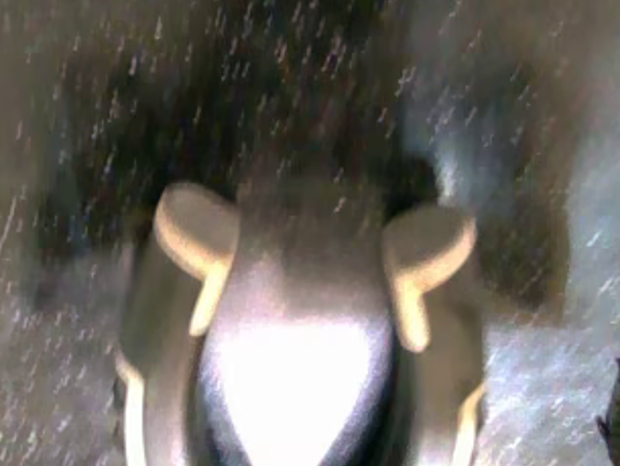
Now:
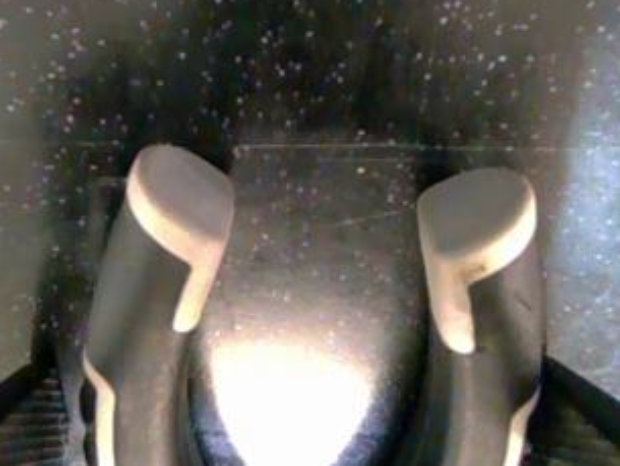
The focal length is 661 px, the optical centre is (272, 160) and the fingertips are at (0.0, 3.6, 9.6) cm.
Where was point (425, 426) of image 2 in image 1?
[396, 416]
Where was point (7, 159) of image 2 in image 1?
[56, 201]
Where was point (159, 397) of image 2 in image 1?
[178, 391]
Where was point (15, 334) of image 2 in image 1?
[59, 341]
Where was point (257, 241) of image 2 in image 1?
[257, 260]
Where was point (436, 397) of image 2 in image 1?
[403, 385]
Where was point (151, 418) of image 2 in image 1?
[172, 408]
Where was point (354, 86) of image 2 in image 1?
[333, 138]
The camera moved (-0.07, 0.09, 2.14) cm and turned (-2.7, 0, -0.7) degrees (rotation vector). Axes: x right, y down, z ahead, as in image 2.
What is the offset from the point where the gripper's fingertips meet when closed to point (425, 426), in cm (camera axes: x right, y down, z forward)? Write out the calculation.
Match in image 1: (396, 416)
Lens distortion: small
Corrected for the turn = (396, 416) rotated by (2.7, 0, 0.7) degrees = (391, 382)
Disparity in y = 382 − 426 = -44 px
Pixels from centre = 382 − 160 = 222 px
Depth = (focal length × move down − pixels from centre × move ahead) ÷ disparity = (661 × 0.09 − 222 × 2.14) ÷ (-44) = (59.49 − 475.08) ÷ (-44) = -415.59 ÷ (-44) = 9.4 cm
Right of the camera = (x − centre x) × depth ÷ focal length = (425 − 272) × 9.4 ÷ 661 = 2.2 cm
Down from the camera = (y − centre y) × depth ÷ focal length = (426 − 160) × 9.4 ÷ 661 = 3.8 cm
Offset = (right, down, depth) − fingertips = (2.2, 3.8, 9.4) − (0.0, 3.6, 9.6) = (2.2, 0.2, -0.2) cm
Between the fingers? maybe
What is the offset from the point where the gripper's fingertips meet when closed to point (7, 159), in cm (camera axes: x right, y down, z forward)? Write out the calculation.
Match in image 1: (56, 201)
Lens distortion: small
Corrected for the turn = (56, 201) rotated by (2.7, 0, 0.7) degrees = (56, 167)
Disparity in x = 56 − 7 = 49 px
Pixels from centre = 56 − 272 = -216 px
Depth = (focal length × move right − pixels from centre × move ahead) ÷ disparity = (661 × (-0.07) − (-216) × 2.14) ÷ 49 = (-46.27 − (-462.24)) ÷ 49 = 415.97 ÷ 49 = 8.5 cm
Right of the camera = (x − centre x) × depth ÷ focal length = (7 − 272) × 8.5 ÷ 661 = -3.4 cm
Down from the camera = (y − centre y) × depth ÷ focal length = (159 − 160) × 8.5 ÷ 661 = 0.0 cm
Offset = (right, down, depth) − fingertips = (-3.4, 0.0, 8.5) − (0.0, 3.6, 9.6) = (-3.4, -3.6, -1.1) cm
Between the fingers? no
